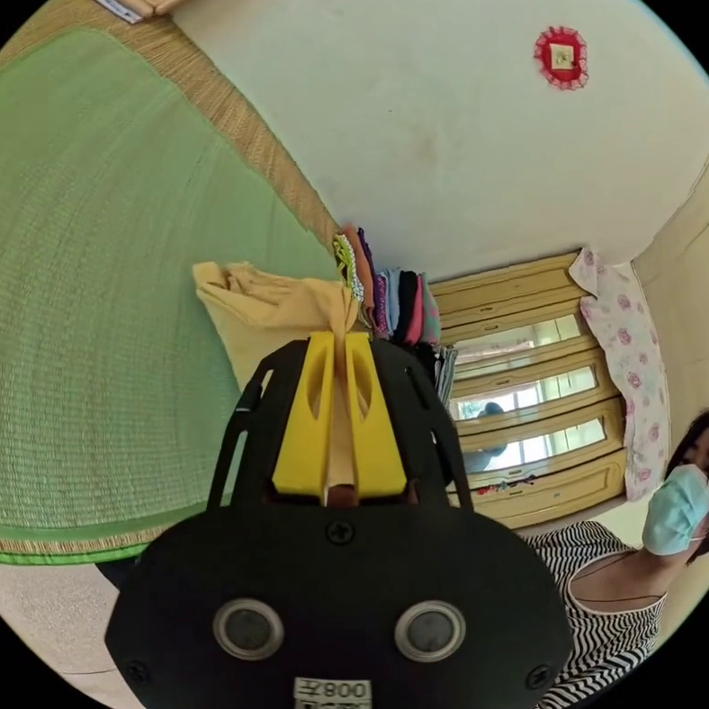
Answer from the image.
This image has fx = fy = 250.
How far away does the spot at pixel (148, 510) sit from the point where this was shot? In this image, the depth of the spot at pixel (148, 510) is roughly 0.211 m.
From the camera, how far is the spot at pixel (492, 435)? The range from the camera to the spot at pixel (492, 435) is 1.688 m.
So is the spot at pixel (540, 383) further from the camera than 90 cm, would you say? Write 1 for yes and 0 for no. 1
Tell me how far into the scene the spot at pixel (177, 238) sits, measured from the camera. The depth of the spot at pixel (177, 238) is 0.327 m.
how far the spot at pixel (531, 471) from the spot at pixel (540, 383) The estimated distance from the spot at pixel (540, 383) to the spot at pixel (531, 471) is 0.655 m.
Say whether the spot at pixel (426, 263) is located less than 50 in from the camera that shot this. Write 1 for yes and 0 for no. 0
